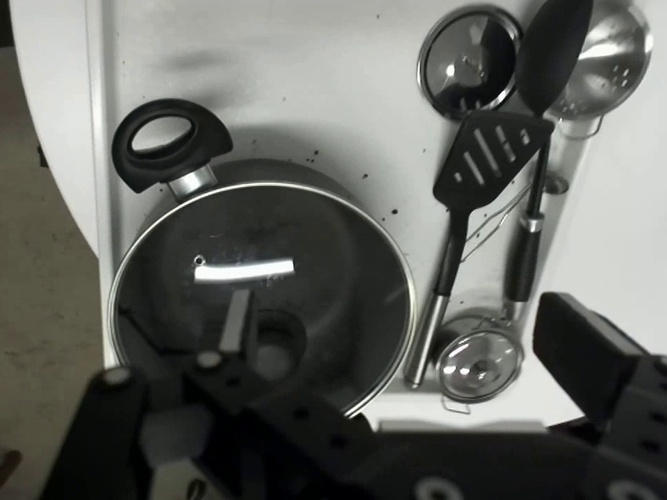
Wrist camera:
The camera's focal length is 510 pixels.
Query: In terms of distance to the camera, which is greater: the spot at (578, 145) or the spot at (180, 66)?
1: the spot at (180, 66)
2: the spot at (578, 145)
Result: 2
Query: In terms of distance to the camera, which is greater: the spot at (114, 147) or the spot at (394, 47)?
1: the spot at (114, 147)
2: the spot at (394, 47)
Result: 2
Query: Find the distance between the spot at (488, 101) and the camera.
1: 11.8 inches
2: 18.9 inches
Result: 2
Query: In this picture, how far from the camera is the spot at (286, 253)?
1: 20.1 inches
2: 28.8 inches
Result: 1
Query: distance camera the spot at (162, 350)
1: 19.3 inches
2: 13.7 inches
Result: 1
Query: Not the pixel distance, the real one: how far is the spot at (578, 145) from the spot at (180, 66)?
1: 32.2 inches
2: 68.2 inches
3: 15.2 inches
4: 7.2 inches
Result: 3
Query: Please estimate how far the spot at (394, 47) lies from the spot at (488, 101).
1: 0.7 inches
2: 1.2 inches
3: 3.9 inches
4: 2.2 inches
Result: 3
